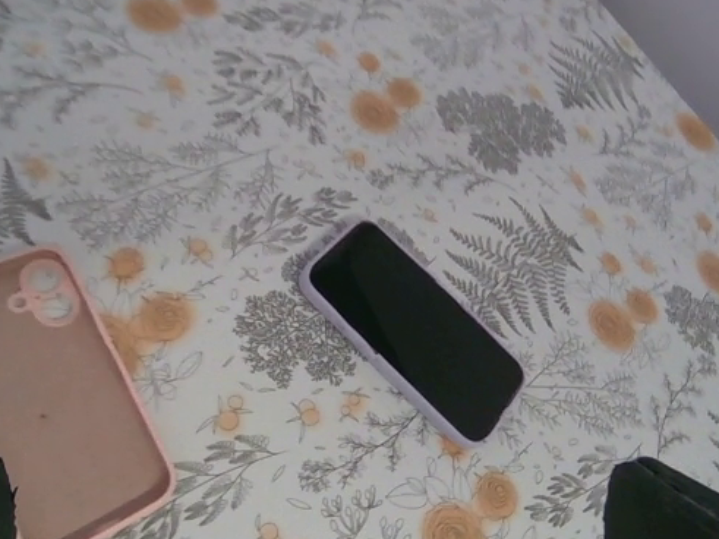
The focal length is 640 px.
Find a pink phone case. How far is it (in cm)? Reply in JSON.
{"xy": [38, 381], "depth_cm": 31.7}
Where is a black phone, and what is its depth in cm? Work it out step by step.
Position in the image: (422, 339)
Opposite edges: (328, 246), (500, 415)
Size in the image = sqrt((500 - 328)^2 + (415 - 246)^2) = 241 px
Real size ≈ 14.8 cm
Depth = focal length * real size / size in the image = 640 * 14.8 / 241 = 39.3 cm
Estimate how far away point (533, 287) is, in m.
0.46
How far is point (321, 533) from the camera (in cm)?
33.0
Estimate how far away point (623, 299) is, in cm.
48.4
